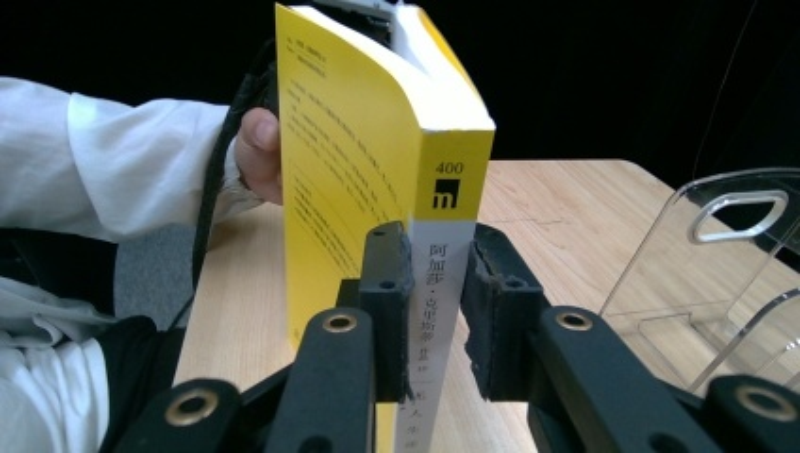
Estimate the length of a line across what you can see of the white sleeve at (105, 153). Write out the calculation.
Actual size ≈ 11.9 cm
Opposite edges: (95, 236), (112, 102)
Size in the image = √((112 − 95)² + (236 − 102)²) = 135 px
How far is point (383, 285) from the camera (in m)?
0.076
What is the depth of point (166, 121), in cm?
32.7
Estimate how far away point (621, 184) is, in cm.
57.1
